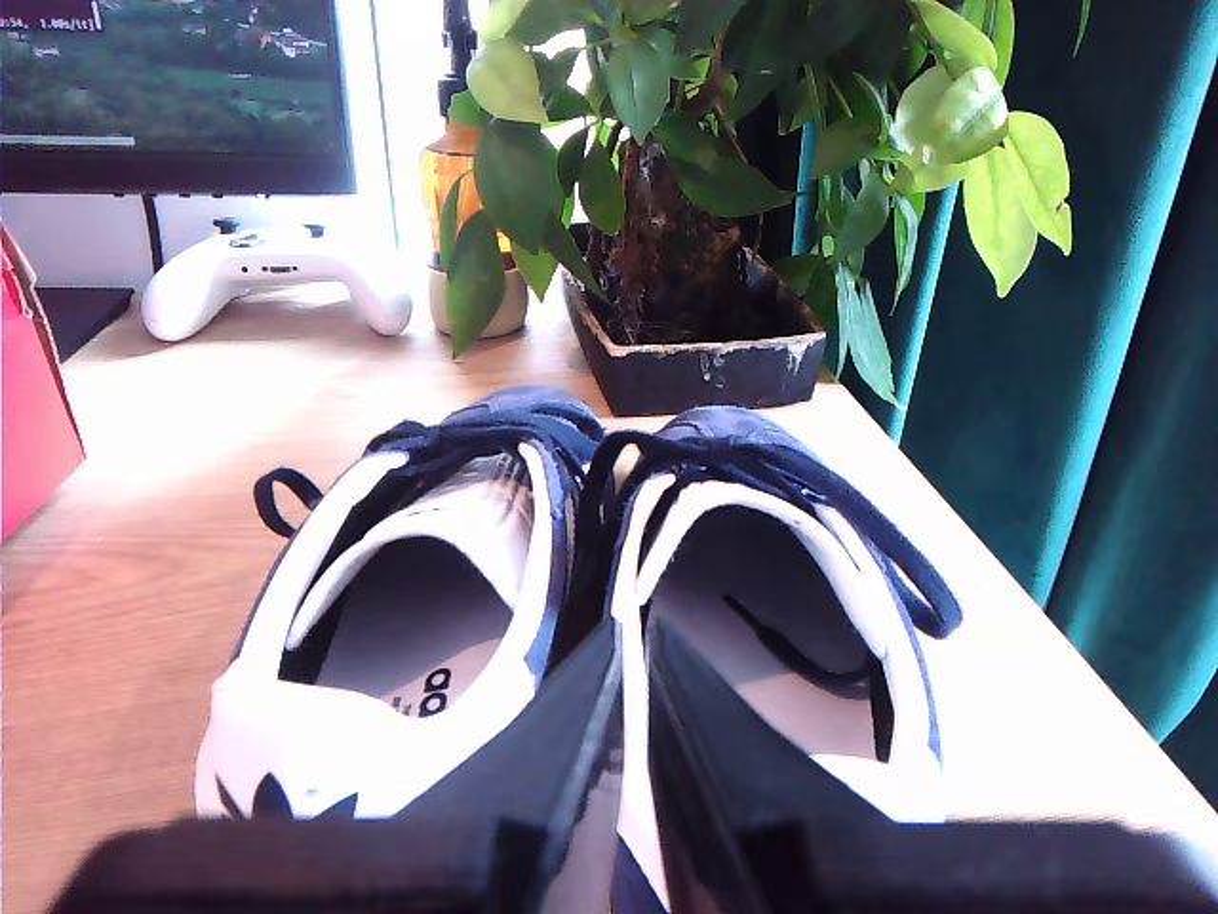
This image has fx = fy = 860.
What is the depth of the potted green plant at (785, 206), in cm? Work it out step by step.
Physical size ≈ 32.6 cm
Edges: (446, 206), (1068, 206)
Apparent size = 1068 - 446 = 622 px
Distance = focal length * physical size / apparent size = 860 * 32.6 / 622 = 45.1 cm
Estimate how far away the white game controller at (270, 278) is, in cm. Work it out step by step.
Physical size ≈ 14.9 cm
Edges: (148, 282), (403, 275)
Apparent size = sqrt((403 - 148)^2 + (282 - 275)^2) = 255 px
Distance = focal length * physical size / apparent size = 860 * 14.9 / 255 = 50.3 cm
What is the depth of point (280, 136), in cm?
40.5
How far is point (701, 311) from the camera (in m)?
0.530
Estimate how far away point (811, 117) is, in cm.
42.7
